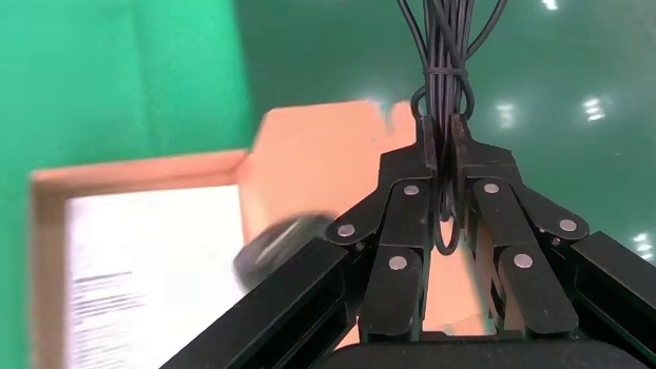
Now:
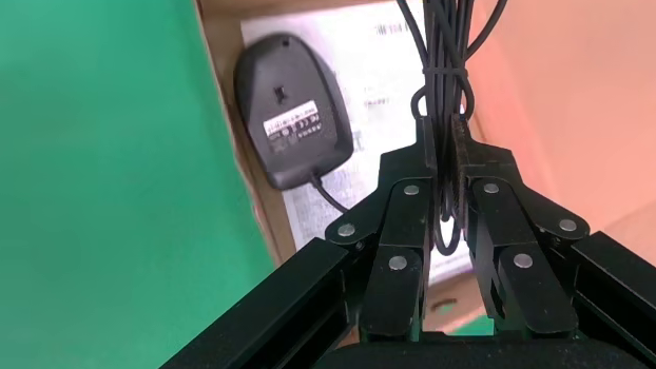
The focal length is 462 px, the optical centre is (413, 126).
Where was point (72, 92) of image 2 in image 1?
out of view
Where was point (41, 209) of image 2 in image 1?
out of view
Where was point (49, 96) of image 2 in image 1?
out of view
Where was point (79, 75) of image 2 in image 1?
out of view
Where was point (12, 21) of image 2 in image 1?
out of view
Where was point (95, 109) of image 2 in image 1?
out of view
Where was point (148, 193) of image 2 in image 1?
out of view
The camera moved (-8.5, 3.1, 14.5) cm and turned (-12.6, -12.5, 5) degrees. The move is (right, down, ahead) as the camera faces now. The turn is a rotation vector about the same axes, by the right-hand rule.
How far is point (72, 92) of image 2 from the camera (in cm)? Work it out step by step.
In image 1: out of view, so can't triangulate
Estimated depth: about 28.4 cm
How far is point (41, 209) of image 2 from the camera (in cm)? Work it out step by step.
In image 1: out of view, so can't triangulate
Estimated depth: about 26.5 cm
